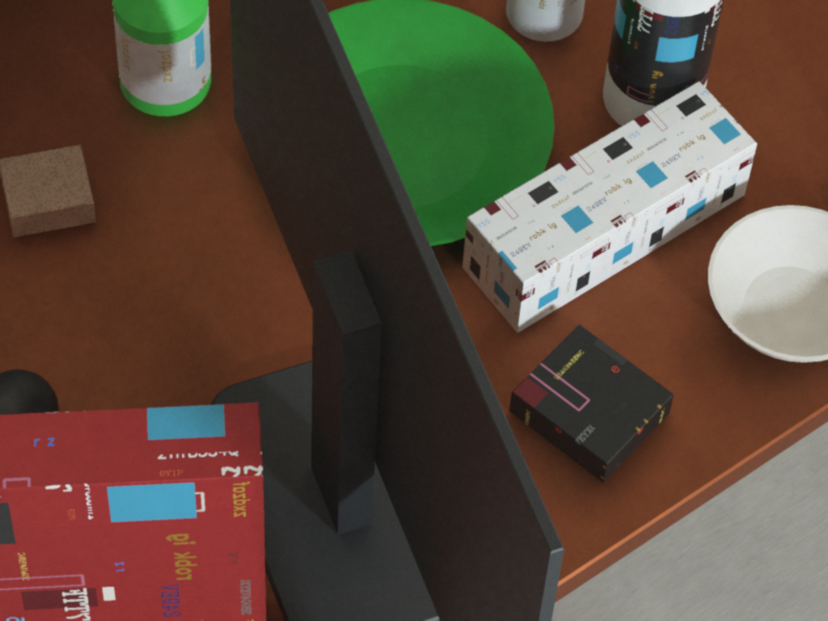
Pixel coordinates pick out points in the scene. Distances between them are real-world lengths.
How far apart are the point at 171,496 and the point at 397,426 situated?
16.5 cm

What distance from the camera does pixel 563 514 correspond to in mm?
1999

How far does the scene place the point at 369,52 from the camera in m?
2.188

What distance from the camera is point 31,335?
2.059 metres

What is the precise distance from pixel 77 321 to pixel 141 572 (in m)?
0.317

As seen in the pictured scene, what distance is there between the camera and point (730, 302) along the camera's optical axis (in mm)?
2078

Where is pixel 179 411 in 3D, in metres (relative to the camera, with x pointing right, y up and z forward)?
(-0.140, -0.061, 1.722)

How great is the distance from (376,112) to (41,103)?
0.252 metres

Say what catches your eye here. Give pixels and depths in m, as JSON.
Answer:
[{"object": "monitor", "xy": [373, 370], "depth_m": 1.795}]

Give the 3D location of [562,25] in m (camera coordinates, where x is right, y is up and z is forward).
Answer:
(0.113, 0.218, 2.196)

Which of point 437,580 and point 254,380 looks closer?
point 437,580

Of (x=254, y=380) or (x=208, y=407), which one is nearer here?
(x=208, y=407)

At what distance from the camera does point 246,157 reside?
7.036ft

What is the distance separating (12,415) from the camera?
171.7 cm

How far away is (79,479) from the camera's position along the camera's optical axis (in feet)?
5.565

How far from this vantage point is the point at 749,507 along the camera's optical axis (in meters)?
3.056

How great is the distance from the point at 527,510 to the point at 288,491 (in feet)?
1.588

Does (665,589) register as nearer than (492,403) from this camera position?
No
